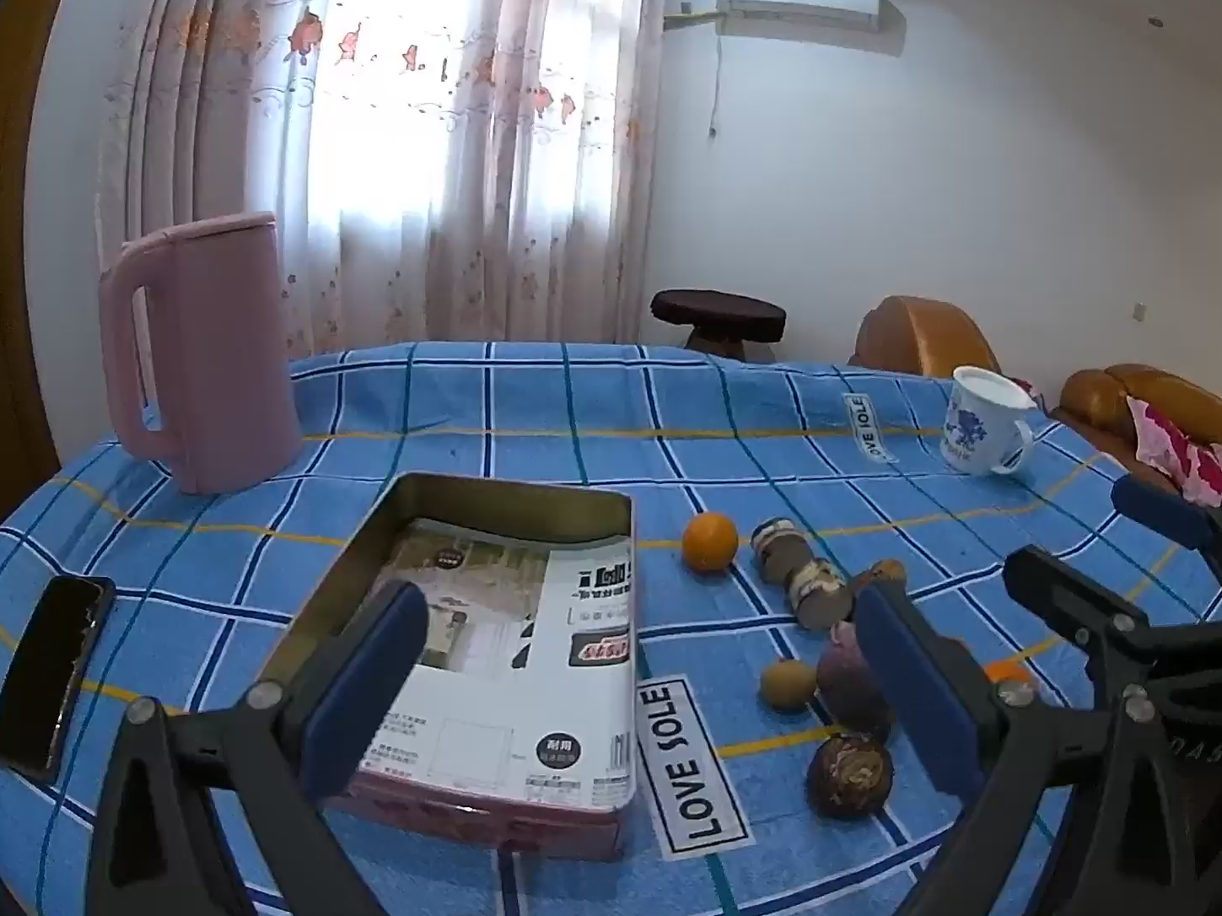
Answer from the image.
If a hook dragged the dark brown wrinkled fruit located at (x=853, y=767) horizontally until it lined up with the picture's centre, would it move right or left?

Left.

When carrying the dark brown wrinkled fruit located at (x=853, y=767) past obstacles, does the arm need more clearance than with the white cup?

No.

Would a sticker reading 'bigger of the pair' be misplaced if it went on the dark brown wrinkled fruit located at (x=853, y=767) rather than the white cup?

Yes.

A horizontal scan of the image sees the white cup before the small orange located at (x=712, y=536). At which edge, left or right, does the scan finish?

Left.

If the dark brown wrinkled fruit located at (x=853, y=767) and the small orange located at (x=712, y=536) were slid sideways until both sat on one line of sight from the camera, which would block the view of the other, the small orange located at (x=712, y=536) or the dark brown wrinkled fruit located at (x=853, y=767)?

The dark brown wrinkled fruit.

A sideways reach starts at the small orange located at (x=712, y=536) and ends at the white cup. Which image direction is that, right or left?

Right.

